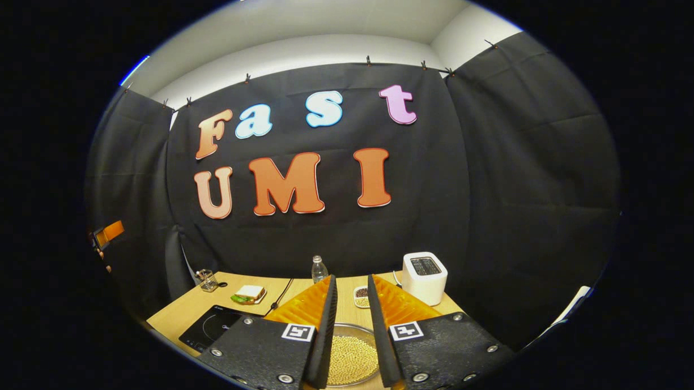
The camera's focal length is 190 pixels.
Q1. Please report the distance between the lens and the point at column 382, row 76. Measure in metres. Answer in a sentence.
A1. The distance from the camera to the point at column 382, row 76 is 0.878 metres.

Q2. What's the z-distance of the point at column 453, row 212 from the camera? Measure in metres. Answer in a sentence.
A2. Looking through the camera, the point at column 453, row 212 is about 0.837 metres away.

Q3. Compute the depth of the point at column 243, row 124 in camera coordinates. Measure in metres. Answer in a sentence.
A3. Relative to the camera, the point at column 243, row 124 sits at a depth of 0.802 metres.

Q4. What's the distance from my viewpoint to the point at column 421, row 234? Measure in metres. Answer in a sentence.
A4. Seen from the camera, the point at column 421, row 234 lies at a depth of 0.842 metres.

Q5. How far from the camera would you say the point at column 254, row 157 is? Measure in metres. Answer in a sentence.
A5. The point at column 254, row 157 sits 0.812 metres from the camera.

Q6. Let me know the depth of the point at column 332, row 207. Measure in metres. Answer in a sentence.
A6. From the viewpoint of this photo, the point at column 332, row 207 is 0.833 metres away.

